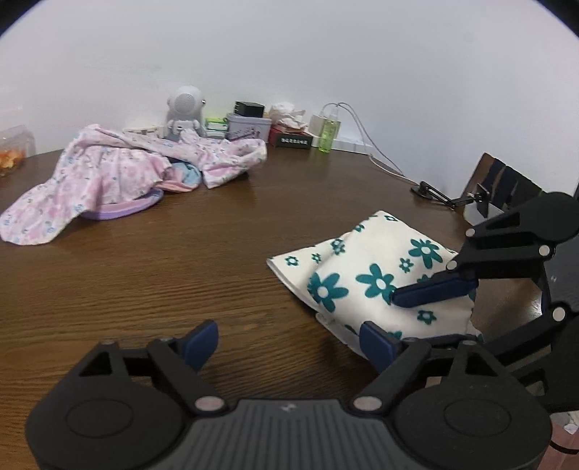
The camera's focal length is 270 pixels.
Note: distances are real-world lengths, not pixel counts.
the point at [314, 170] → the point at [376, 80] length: 0.476m.
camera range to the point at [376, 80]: 0.679m.
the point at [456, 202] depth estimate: 0.583m.
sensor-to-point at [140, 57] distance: 0.414m.
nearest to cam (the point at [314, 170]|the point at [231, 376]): The point at [231, 376].
